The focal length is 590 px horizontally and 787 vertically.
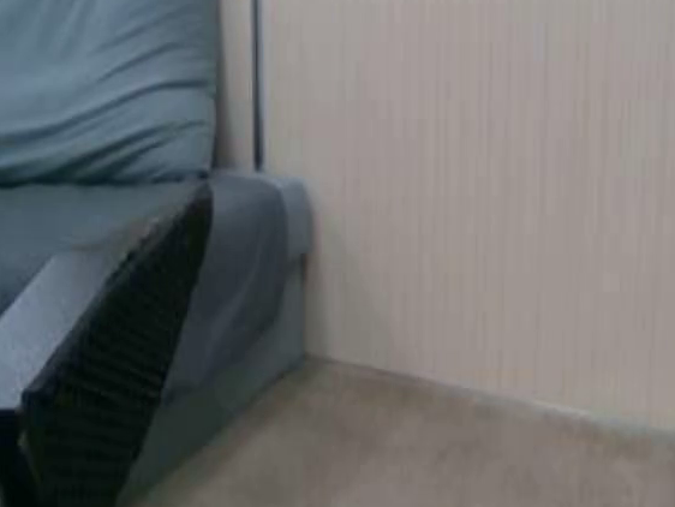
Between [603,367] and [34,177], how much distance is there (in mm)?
1000

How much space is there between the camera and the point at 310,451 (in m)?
0.973

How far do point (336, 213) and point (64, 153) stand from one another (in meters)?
0.480

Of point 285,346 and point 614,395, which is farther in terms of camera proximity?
point 285,346

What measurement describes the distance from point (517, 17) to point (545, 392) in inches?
19.62

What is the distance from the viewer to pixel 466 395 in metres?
1.091

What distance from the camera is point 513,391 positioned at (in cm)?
106.0

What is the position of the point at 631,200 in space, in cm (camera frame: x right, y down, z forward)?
(47.3, -6.2, 88.8)

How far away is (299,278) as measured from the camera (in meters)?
1.223

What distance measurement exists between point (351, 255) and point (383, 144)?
0.607 feet

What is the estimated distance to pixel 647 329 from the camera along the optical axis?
3.004ft

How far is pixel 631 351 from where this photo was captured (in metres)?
0.937

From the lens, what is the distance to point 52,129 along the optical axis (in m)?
1.069

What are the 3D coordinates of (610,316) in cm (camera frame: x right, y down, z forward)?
(46.0, 8.2, 94.3)

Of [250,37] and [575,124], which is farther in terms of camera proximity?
[250,37]

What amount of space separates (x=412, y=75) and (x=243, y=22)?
37.5 cm

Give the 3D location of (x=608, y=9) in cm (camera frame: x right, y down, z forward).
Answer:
(42.2, -28.5, 84.8)

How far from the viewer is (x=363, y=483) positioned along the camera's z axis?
89.6cm

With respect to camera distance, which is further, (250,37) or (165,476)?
(250,37)

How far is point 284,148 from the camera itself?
1.207 m

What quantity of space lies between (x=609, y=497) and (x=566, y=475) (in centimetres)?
7.2
